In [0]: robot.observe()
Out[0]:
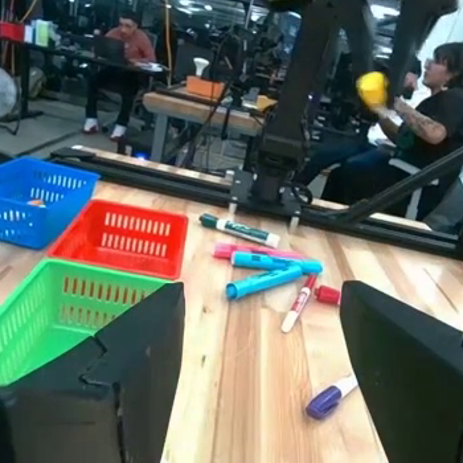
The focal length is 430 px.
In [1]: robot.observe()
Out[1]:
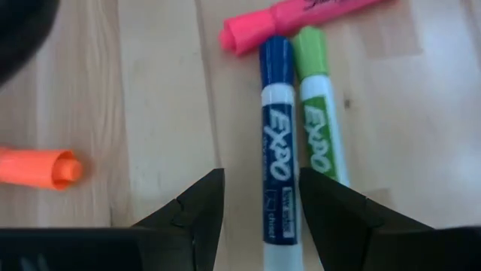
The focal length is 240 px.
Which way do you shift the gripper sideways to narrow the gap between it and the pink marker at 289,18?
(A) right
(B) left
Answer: (A) right
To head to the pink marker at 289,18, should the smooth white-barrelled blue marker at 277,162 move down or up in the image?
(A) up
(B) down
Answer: (A) up
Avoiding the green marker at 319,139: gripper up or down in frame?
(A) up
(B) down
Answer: (B) down
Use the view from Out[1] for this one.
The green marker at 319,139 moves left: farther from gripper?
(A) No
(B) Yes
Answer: (A) No
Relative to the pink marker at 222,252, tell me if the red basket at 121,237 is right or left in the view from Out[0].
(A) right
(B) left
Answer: (B) left
